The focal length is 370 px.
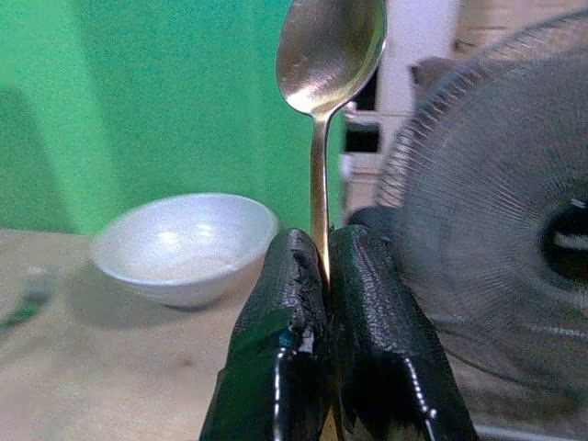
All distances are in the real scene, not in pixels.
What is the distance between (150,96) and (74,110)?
9.4 cm

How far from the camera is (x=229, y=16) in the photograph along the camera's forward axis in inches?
12.62

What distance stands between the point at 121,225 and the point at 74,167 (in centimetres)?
13.3

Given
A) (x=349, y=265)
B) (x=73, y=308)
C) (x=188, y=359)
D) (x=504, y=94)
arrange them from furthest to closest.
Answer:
(x=504, y=94) > (x=73, y=308) > (x=188, y=359) > (x=349, y=265)

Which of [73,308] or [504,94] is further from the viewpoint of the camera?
[504,94]

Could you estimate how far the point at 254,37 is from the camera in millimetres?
323

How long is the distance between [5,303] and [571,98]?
581mm

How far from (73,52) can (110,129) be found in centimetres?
7.8

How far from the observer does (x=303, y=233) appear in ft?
0.301

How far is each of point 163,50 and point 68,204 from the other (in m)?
0.232

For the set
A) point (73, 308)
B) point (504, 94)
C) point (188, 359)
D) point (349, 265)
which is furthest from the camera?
point (504, 94)

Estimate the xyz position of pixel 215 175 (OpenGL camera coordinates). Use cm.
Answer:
(-8.4, 4.3, -38.6)

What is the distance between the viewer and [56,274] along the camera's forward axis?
1.271 feet

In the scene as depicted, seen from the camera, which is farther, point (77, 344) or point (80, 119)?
point (80, 119)

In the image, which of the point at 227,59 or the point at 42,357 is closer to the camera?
the point at 42,357

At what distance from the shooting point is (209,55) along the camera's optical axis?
339 mm

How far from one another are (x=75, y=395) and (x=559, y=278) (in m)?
0.461

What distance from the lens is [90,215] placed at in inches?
17.63

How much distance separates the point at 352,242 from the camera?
0.082m

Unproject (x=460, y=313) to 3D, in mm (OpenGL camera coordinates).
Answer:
(209, -122, -468)

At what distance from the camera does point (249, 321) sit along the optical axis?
65mm

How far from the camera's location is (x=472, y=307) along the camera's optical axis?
45.3 centimetres

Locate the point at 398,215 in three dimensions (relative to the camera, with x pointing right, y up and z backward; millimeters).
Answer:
(127, 2, -460)
